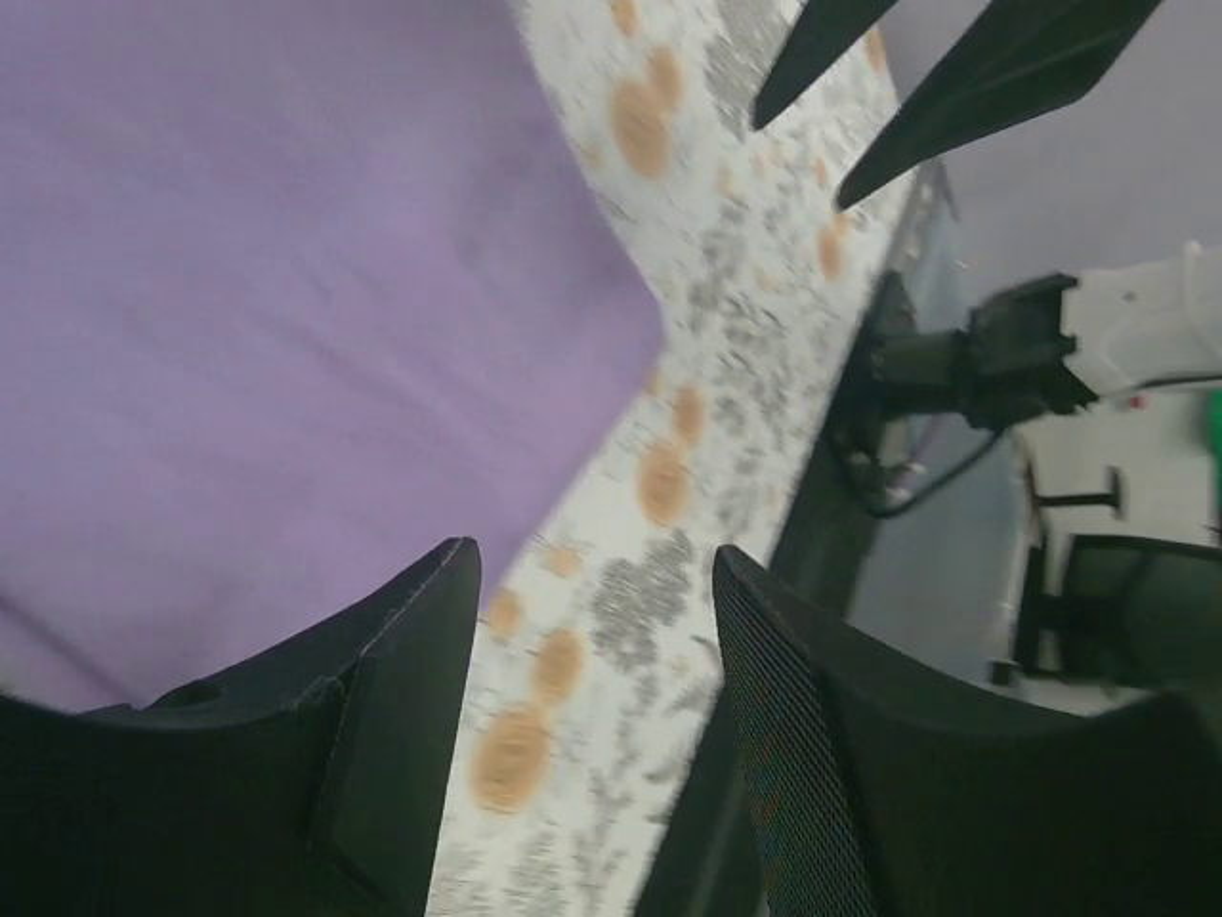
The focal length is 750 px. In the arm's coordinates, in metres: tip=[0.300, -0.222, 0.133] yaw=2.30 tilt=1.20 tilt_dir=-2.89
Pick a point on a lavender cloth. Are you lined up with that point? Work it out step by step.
Lavender cloth: pixel (329, 316)
Spot straight below the gripper: (337, 549)
Gap right in the picture: about -0.009 m
Gap up in the picture: about 0.065 m
Picture right, in the arm's axes = (cos(yaw), sin(yaw)) = (cos(2.30), sin(2.30)) = (-0.666, 0.746)
Picture up, in the arm's axes = (-sin(yaw), cos(yaw)) = (-0.746, -0.666)
Move = gap right * picture right + gap up * picture up = -0.009 * (-0.666, 0.746) + 0.065 * (-0.746, -0.666) = (-0.042, -0.050) m
Target = tip + move = (0.300, -0.222) + (-0.042, -0.050) = (0.258, -0.272) m
Length of the move = sqrt((-0.042)^2 + (-0.050)^2) = 0.065 m
Lined up (within 0.02 m)? 0.065 >= 0.02, so no
